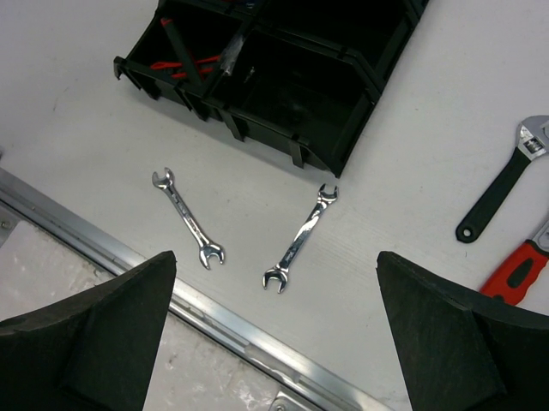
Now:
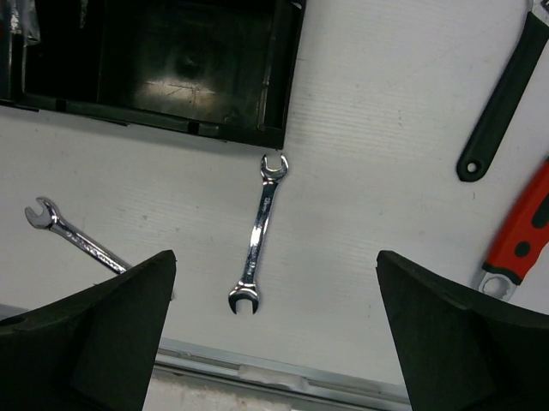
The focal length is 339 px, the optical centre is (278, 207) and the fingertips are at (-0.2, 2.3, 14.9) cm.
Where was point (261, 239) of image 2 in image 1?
[304, 238]
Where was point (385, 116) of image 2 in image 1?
[411, 183]
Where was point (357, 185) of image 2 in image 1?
[382, 222]
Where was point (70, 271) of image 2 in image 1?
[160, 222]
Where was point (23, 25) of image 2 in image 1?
[227, 66]
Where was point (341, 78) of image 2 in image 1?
[388, 152]
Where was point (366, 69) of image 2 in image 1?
[405, 152]
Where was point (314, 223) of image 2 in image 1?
[344, 239]
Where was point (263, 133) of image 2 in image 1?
[332, 159]
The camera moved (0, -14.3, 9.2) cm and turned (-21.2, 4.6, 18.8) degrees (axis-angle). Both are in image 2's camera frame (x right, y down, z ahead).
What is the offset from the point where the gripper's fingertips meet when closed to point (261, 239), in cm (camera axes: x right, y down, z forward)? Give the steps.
In image 1: (304, 238)
Lens distortion: small
Without the rotation = (304, 238) rotated by (21.2, -4.6, -18.8) degrees = (265, 106)
Disparity in y = 106 − 239 = -133 px
Pixels from centre = 106 − 207 = -101 px
Depth = (focal length × move down − pixels from centre × move ahead) ÷ disparity = (339 × (-14.3) − (-101) × 9.2) ÷ (-133) = (-4847.7 − (-929.2)) ÷ (-133) = -3918.5 ÷ (-133) = 29.5 cm
Right of the camera = (x − centre x) × depth ÷ focal length = (261 − 278) × 29.5 ÷ 339 = -1.5 cm
Down from the camera = (y − centre y) × depth ÷ focal length = (239 − 207) × 29.5 ÷ 339 = 2.8 cm
Offset = (right, down, depth) − fingertips = (-1.5, 2.8, 29.5) − (-0.2, 2.3, 14.9) = (-1.3, 0.5, 14.6) cm
Would the fingertips close on that exact spot? no
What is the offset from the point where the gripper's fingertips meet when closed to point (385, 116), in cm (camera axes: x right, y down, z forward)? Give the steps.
In image 1: (411, 183)
Lens distortion: small
Without the rotation = (411, 183) rotated by (21.2, -4.6, -18.8) degrees = (357, 8)
Disparity in y = 8 − 116 = -108 px
Pixels from centre = 8 − 207 = -199 px
Depth = (focal length × move down − pixels from centre × move ahead) ÷ disparity = (339 × (-14.3) − (-199) × 9.2) ÷ (-108) = (-4847.7 − (-1830.8)) ÷ (-108) = -3016.9 ÷ (-108) = 27.9 cm
Right of the camera ≈ 8.9 cm
Down from the camera ≈ -7.7 cm
Offset = (right, down, depth) − fingertips = (8.9, -7.7, 27.9) − (-0.2, 2.3, 14.9) = (9.1, -10.0, 13.0) cm
Would the fingertips close on that exact spot? no
